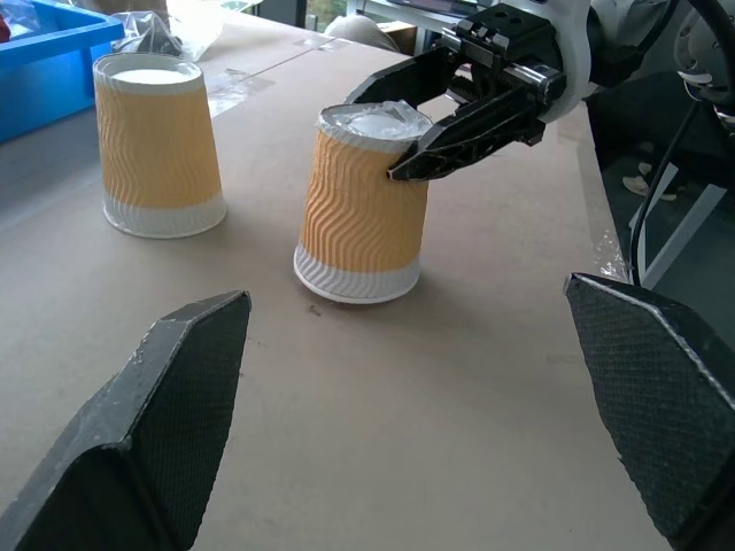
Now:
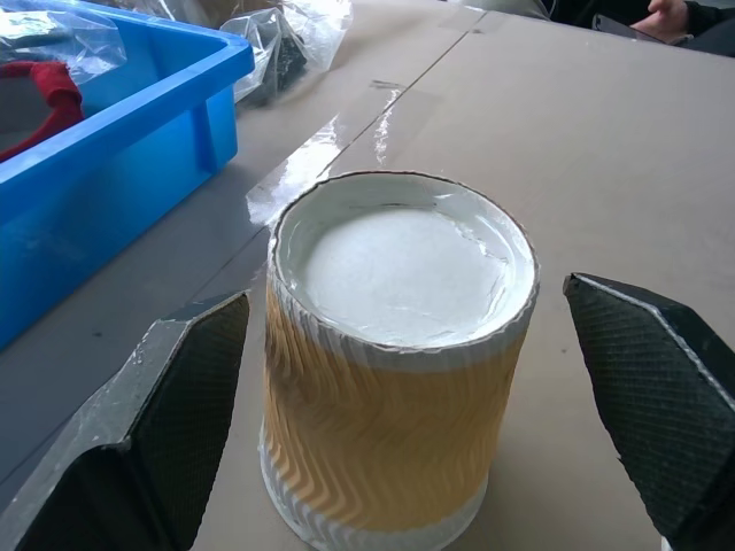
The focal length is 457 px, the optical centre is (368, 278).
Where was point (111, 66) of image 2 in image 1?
[28, 30]
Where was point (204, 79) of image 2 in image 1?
[88, 36]
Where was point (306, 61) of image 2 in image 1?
[178, 52]
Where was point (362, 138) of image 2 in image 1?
[208, 97]
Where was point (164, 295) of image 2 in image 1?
[55, 155]
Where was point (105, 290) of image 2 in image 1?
[15, 150]
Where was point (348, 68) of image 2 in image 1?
[213, 61]
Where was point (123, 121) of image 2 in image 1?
[33, 45]
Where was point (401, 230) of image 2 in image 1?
[153, 71]
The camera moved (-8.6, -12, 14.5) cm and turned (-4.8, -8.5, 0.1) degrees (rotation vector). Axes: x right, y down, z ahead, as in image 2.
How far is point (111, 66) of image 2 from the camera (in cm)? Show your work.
Match in image 1: (28, 30)
Lens distortion: too large to triangulate
Estimated depth ~ 22.8 cm
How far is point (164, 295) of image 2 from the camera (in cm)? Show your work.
Match in image 1: (55, 155)
Lens distortion: small
Corrected for the turn = (55, 155) rotated by (4.8, 8.5, -0.1) degrees = (140, 126)
Disparity in y = 126 - 295 = -169 px
Pixels from centre = 126 - 278 = -152 px
Depth = (focal length * move down - pixels from centre * move ahead) / disparity = (457 * (-12) - (-152) * 14.5) / (-169) = (-5484 - (-2204)) / (-169) = -3280 / (-169) = 19.4 cm
